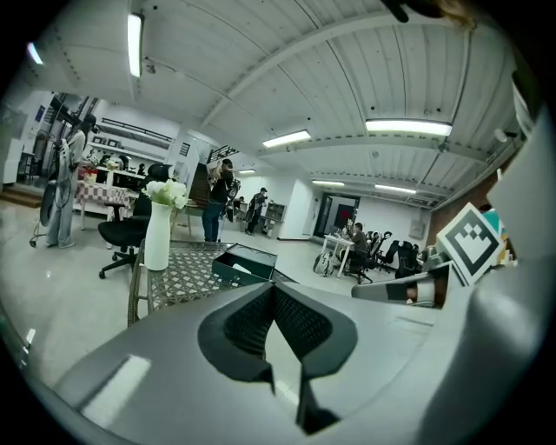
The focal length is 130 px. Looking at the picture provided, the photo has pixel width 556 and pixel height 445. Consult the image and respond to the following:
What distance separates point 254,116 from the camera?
241.0cm

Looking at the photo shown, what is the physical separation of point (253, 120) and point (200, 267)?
10.648ft

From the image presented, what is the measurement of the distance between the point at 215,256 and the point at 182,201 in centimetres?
38.1

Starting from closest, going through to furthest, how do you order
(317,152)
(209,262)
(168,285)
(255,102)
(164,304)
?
1. (164,304)
2. (168,285)
3. (209,262)
4. (255,102)
5. (317,152)

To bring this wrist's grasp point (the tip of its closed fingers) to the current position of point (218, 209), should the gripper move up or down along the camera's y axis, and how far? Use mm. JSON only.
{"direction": "up", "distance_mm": 232}

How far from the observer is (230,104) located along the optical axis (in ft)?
6.90

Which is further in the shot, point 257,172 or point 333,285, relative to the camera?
point 257,172

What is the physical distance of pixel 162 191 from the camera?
338 mm

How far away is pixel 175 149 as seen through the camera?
8.534ft

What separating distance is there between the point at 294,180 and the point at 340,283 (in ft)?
12.06

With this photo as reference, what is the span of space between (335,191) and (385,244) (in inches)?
113.42

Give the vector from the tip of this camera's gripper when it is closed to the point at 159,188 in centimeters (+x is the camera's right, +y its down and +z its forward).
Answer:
(-37.7, -15.6, 22.3)

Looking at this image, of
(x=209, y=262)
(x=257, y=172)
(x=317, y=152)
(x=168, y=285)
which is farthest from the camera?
(x=257, y=172)

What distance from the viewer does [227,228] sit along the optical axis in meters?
4.29

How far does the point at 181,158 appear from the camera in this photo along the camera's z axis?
6.10 m

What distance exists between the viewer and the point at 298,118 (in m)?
2.21

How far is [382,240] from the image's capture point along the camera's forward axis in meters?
2.28

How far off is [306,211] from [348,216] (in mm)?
1771

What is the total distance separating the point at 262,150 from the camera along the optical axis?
4.05 m

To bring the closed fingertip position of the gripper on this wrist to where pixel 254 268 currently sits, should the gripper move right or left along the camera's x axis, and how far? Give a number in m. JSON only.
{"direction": "left", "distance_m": 0.103}

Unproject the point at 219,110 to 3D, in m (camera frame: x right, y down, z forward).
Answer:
(-1.252, -2.477, 2.318)

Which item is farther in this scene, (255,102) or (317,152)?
(317,152)

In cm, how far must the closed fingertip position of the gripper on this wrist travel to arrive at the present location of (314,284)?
220.2

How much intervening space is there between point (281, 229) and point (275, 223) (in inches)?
11.53

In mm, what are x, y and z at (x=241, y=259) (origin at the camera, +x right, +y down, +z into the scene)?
(-151, 182, 580)

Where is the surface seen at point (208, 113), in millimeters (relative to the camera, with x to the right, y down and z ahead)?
(-1621, -2601, 2453)

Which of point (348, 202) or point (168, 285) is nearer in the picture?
point (168, 285)
